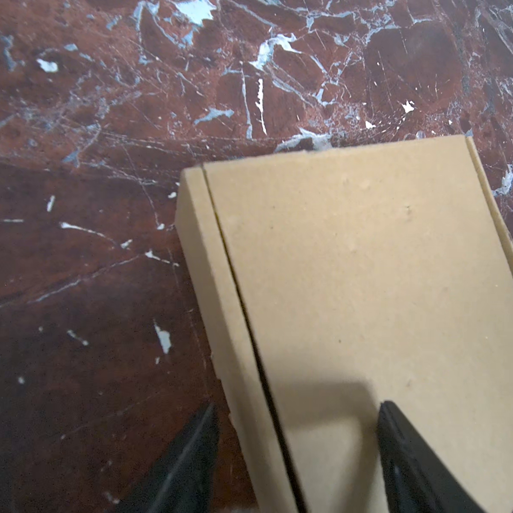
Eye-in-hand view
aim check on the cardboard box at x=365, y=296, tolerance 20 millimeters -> No
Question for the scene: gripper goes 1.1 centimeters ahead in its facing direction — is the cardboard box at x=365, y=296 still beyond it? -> Yes
